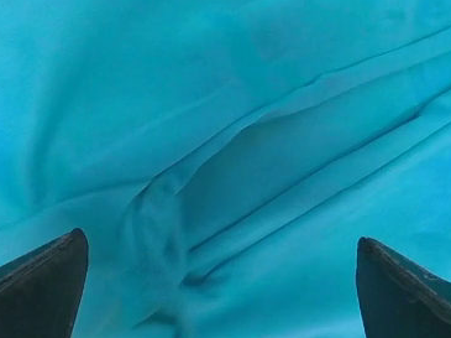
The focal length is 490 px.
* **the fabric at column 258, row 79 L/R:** right
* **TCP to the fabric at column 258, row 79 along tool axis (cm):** 9
